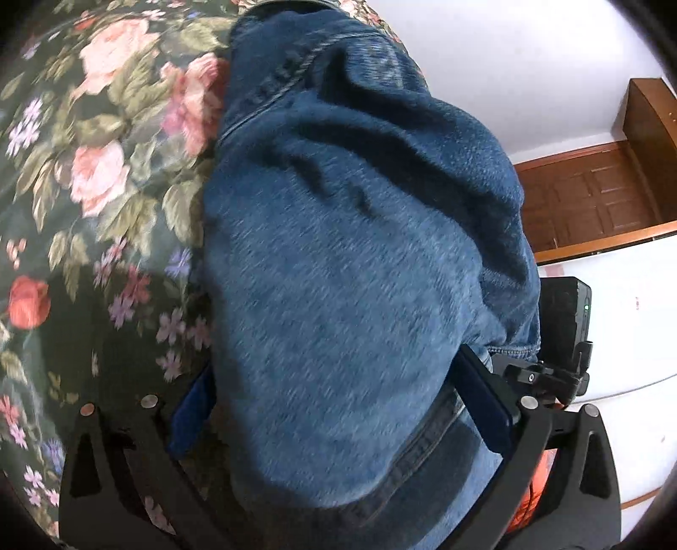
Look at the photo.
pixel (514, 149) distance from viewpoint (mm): 1598
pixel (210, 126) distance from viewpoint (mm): 97
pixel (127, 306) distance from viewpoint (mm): 81
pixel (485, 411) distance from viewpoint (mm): 72
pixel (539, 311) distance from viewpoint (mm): 204
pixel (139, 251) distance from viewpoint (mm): 84
